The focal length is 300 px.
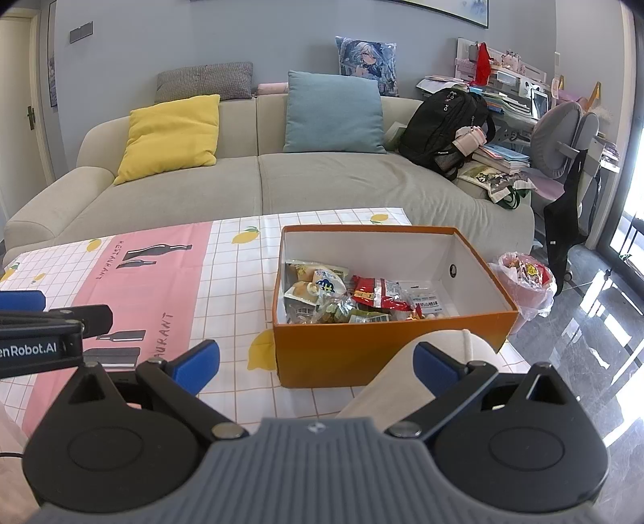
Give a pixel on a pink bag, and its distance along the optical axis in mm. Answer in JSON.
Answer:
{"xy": [527, 286], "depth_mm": 792}

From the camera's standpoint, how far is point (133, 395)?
0.252 feet

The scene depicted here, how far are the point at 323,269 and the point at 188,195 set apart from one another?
24.42 inches

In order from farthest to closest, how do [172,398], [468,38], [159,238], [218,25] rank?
[468,38] > [218,25] > [159,238] > [172,398]

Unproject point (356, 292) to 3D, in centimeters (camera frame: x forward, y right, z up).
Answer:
(43.3, 5.6, -3.0)

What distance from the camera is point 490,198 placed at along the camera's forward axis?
0.946 meters

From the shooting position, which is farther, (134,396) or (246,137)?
(246,137)

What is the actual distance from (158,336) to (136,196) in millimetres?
689

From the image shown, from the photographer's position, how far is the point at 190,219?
765mm

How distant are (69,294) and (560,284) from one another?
1.820 meters

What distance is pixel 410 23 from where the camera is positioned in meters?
1.215

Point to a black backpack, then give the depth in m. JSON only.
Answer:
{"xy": [443, 129], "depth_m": 1.048}

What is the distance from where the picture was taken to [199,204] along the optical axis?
0.826 meters

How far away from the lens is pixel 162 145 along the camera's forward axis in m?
1.039

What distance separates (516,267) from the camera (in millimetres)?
888

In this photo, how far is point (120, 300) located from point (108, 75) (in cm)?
150.3

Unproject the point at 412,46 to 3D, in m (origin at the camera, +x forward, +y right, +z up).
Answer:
(1.300, 0.541, 1.280)

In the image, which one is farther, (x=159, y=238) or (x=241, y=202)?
(x=241, y=202)

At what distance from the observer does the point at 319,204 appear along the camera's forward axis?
83.1cm

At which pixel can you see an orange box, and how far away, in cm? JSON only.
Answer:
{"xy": [387, 347], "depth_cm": 32.1}
